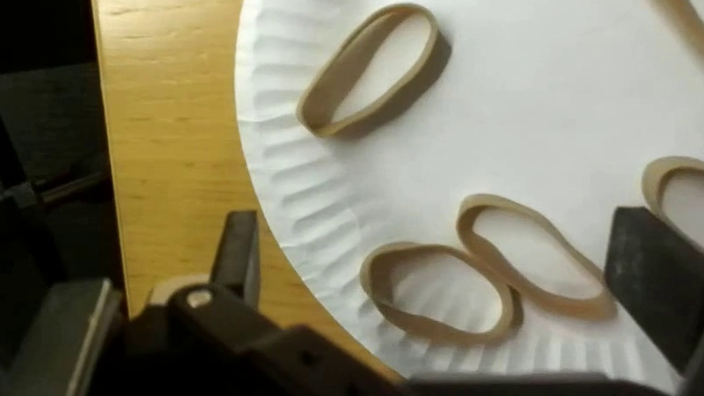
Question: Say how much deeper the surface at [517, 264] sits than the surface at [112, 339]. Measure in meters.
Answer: ~0.117 metres

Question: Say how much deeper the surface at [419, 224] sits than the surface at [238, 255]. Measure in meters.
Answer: ~0.091 metres

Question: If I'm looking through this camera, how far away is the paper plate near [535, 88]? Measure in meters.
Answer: ~0.207 metres

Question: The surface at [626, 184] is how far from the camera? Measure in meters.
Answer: ~0.210 metres

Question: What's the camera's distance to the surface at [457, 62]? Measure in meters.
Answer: ~0.210 metres

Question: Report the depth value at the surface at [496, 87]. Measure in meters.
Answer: ~0.209 metres

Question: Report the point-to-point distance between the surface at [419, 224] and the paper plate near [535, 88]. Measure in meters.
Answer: ~0.059 metres

